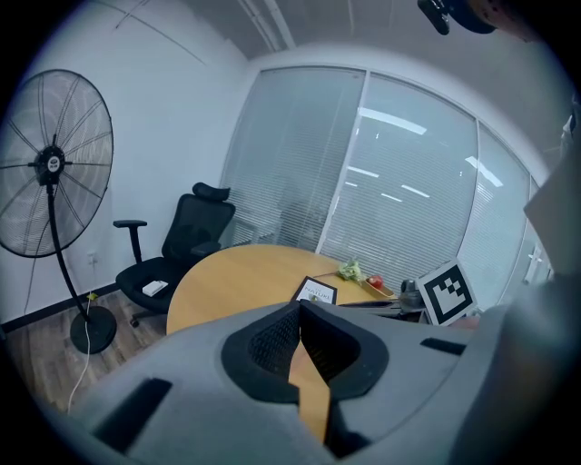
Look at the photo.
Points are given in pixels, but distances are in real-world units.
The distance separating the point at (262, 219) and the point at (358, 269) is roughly 79.6 cm.
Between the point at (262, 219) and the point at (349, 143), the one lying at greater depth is the point at (262, 219).
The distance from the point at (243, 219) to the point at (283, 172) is 52.9 cm.
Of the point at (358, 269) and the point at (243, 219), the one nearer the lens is the point at (358, 269).
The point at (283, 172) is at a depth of 100.4 cm.
